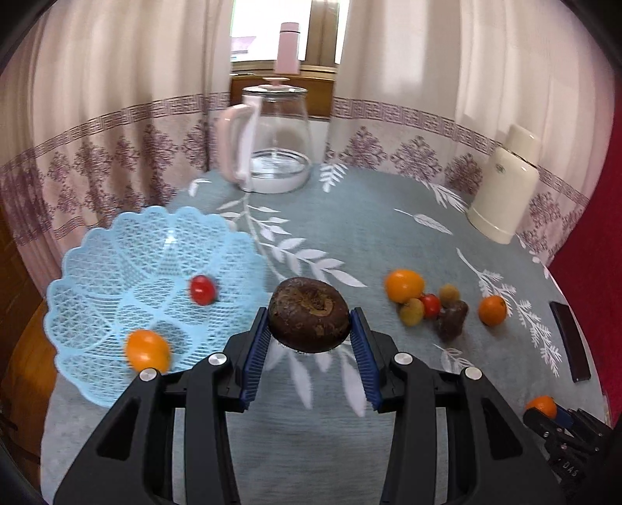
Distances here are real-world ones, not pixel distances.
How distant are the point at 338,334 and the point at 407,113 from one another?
0.60 metres

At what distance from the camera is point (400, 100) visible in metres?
0.47

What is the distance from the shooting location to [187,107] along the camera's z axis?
45.0cm

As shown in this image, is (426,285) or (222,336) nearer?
(222,336)

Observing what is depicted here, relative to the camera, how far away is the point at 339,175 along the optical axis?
1.605ft

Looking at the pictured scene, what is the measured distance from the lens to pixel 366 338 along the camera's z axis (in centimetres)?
9.1

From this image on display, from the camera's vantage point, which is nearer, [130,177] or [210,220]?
[210,220]

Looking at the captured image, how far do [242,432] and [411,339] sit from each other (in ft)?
0.58

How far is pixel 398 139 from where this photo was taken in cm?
53.6

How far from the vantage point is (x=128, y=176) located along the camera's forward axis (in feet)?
1.85

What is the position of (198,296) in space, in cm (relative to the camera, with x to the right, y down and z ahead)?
(-10.2, 3.9, 20.3)

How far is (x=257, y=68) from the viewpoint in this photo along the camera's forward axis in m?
0.53

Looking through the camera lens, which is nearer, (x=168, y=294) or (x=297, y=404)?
(x=297, y=404)

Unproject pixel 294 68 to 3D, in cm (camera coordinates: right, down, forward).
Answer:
(-3.6, -47.8, 47.6)

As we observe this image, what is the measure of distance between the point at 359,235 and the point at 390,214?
9.8 cm

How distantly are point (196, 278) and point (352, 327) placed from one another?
161mm

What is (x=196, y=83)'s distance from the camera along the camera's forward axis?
0.42m

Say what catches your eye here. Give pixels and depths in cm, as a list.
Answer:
- small red tomato (202, 289): 20.4 cm
- dark brown fruit (310, 320): 10.5 cm
- orange (147, 349): 13.9 cm
- blue basket (116, 280): 19.2 cm
